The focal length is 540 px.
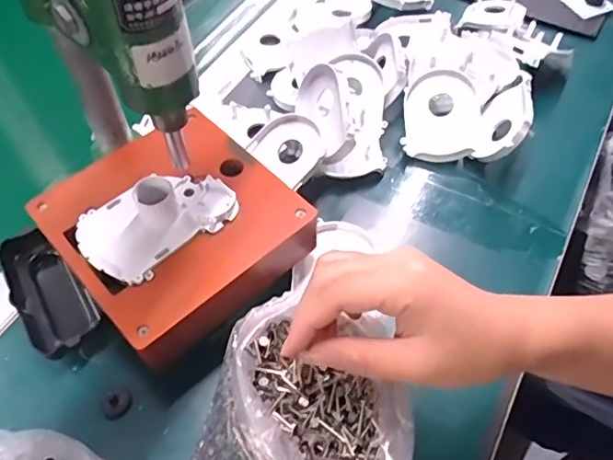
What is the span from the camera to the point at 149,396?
0.378m

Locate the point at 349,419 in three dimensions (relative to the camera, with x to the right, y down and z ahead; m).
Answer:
(0.023, 0.103, 0.293)

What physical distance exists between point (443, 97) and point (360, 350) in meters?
0.313

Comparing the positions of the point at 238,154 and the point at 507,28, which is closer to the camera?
the point at 238,154

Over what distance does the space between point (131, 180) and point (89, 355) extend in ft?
0.435

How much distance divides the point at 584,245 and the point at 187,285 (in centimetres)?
44.7

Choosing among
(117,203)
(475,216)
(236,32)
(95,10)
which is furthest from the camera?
(236,32)

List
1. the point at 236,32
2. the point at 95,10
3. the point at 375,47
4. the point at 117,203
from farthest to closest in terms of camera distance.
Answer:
the point at 236,32, the point at 375,47, the point at 117,203, the point at 95,10

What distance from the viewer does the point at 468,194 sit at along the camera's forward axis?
0.474m

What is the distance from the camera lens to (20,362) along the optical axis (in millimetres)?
399

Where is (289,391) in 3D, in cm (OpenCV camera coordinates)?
(-0.9, 8.9, 29.8)

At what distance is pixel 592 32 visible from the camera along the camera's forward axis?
602mm

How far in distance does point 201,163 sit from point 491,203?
248 mm

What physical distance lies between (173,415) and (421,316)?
0.677 ft

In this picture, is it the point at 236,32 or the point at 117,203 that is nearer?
the point at 117,203

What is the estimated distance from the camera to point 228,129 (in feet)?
1.664

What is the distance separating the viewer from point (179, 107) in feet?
1.043

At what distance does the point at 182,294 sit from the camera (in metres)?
0.350

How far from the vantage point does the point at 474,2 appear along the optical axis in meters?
0.630

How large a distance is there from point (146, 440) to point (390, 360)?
0.196 m

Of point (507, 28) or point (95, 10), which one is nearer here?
point (95, 10)

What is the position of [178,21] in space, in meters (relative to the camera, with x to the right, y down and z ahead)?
(-0.064, -0.104, 0.269)

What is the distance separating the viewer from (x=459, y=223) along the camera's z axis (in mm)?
463
